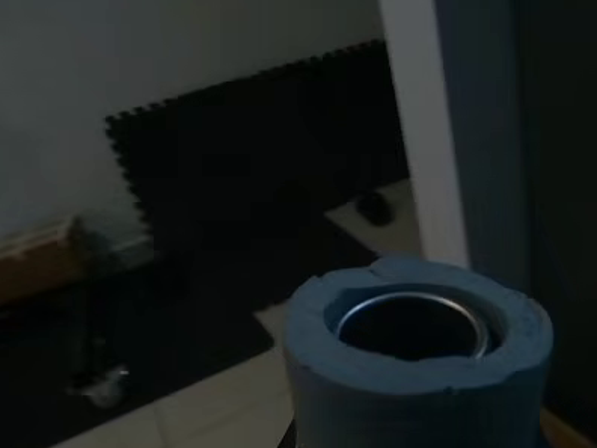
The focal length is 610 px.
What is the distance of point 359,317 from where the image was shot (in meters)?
0.071

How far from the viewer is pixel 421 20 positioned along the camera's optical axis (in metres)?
0.756

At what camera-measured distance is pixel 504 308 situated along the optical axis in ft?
0.222

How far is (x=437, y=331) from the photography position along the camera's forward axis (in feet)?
0.233

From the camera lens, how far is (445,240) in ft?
2.873

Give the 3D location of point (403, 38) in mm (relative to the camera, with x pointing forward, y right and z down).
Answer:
(809, 140, -244)

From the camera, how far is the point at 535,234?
0.812 metres

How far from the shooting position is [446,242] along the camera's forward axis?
0.872m

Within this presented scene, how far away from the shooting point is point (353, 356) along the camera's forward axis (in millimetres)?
61

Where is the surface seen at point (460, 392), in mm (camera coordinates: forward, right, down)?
(55, 15, 16)

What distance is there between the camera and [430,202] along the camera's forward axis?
0.887 meters

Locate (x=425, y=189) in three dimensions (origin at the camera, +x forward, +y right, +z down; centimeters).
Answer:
(89.1, 19.0, -5.1)
